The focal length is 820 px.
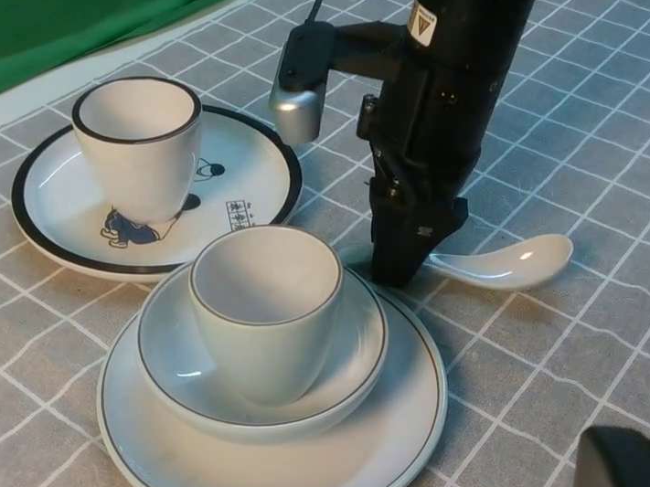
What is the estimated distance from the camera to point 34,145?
629 mm

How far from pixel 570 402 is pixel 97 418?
25.7 cm

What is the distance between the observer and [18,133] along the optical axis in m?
0.640

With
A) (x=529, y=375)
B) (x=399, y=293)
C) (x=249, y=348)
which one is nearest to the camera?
(x=249, y=348)

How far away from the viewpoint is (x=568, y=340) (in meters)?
0.490

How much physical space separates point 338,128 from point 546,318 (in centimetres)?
24.0

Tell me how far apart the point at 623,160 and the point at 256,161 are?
10.91 inches

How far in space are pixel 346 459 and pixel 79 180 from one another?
11.39 inches

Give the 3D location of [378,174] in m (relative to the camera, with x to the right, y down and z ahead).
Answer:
(0.030, -0.039, 0.466)

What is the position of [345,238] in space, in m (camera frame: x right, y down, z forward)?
(0.014, -0.004, 0.556)

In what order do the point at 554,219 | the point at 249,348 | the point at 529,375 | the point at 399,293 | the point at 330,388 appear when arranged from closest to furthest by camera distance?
the point at 249,348 → the point at 330,388 → the point at 529,375 → the point at 399,293 → the point at 554,219

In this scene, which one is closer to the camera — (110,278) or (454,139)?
(454,139)

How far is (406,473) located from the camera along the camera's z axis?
1.291ft

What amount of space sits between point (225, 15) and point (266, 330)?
1.653 ft

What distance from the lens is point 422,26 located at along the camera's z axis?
16.10 inches

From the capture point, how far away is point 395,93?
43.4 cm

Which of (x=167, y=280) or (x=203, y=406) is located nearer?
(x=203, y=406)

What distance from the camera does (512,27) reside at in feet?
1.318

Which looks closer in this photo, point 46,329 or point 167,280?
point 167,280

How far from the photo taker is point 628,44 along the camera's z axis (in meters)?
0.771

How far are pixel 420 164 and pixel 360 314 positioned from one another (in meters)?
0.087

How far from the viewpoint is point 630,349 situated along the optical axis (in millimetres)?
484

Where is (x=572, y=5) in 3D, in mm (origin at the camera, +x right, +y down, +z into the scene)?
(244, -235, 828)
